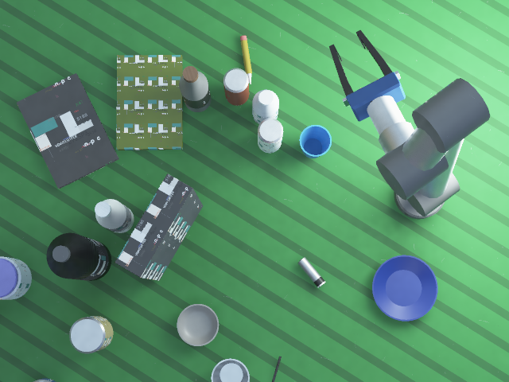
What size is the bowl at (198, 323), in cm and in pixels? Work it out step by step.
Actual size ~ 8.8 cm
Endpoints: (183, 340), (212, 310)
Size in the image = sqrt((212 - 183)**2 + (340 - 310)**2) = 42 px
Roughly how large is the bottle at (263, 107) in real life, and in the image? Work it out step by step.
Actual size ~ 5.5 cm
Endpoints: (252, 107), (278, 107)
Size in the image = 278 - 252 = 26 px
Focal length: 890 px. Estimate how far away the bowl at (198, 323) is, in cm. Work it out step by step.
Distance = focal length * actual size / size in the image = 890 * 8.8 / 42 = 186.5 cm
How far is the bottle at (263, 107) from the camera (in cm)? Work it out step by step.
Distance = focal length * actual size / size in the image = 890 * 5.5 / 26 = 188.3 cm
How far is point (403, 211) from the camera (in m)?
1.931
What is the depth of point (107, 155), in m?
1.962
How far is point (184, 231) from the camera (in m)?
1.897
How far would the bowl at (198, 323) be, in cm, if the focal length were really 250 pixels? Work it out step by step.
Distance = focal length * actual size / size in the image = 250 * 8.8 / 42 = 52.4 cm
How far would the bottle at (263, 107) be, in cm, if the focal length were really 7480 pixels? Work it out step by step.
Distance = focal length * actual size / size in the image = 7480 * 5.5 / 26 = 1582.3 cm
